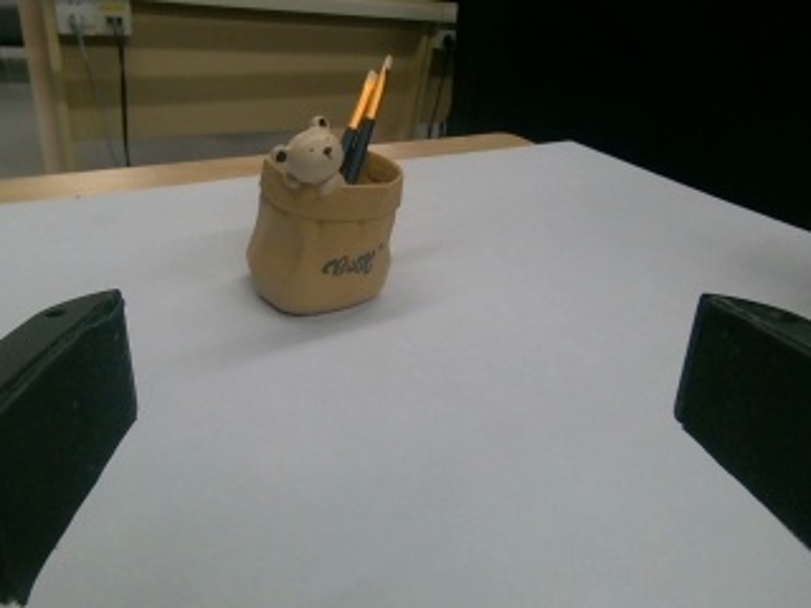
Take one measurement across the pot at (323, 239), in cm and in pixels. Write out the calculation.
Real size ≈ 7.6 cm
Edge pixels: (252, 233), (389, 233)
Apparent size = 389 − 252 = 137 px
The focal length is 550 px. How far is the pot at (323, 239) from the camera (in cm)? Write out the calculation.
Depth = focal length × real size / apparent size = 550 × 7.6 / 137 = 30.5 cm
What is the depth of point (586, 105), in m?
1.30
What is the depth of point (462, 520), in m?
0.21
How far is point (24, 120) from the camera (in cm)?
261.7
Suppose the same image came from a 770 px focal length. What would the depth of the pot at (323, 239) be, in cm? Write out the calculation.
Depth = focal length × real size / apparent size = 770 × 7.6 / 137 = 42.7 cm
